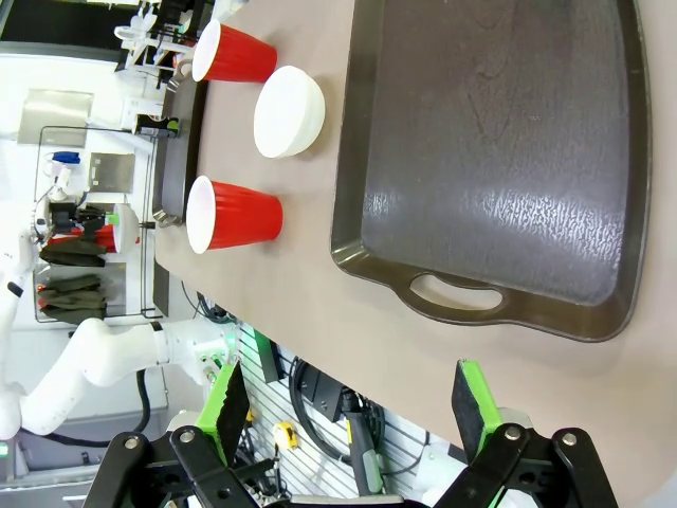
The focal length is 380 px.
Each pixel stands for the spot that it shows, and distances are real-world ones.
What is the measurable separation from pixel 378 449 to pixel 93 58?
12.926 feet

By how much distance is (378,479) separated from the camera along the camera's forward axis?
1.747 ft

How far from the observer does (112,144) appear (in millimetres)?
3119

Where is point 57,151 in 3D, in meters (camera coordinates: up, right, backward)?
(1.031, -2.632, -2.790)

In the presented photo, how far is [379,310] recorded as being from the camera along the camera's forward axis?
1.243ft

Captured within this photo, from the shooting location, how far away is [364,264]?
0.373 meters

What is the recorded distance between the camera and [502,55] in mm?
259

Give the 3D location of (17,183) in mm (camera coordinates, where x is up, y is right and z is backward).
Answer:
(729, -2986, -2594)

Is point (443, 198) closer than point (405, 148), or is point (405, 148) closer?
point (443, 198)

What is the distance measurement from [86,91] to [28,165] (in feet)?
2.914

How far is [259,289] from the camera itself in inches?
22.02

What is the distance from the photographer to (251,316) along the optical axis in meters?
0.583

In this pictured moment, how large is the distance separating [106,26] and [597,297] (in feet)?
13.112

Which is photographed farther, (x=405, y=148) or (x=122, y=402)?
(x=122, y=402)

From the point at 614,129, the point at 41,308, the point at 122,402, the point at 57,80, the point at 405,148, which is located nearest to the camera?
the point at 614,129

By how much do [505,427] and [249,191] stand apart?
0.448 m

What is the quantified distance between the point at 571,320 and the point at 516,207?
0.304 feet

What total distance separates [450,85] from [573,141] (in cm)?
12.4

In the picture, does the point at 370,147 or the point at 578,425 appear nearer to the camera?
the point at 578,425

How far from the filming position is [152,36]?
2.108m

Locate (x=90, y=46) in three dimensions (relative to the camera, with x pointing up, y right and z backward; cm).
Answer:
(198.2, -228.1, -257.5)

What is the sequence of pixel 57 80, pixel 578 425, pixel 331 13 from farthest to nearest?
pixel 57 80 > pixel 331 13 > pixel 578 425

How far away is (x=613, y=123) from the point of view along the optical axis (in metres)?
0.202
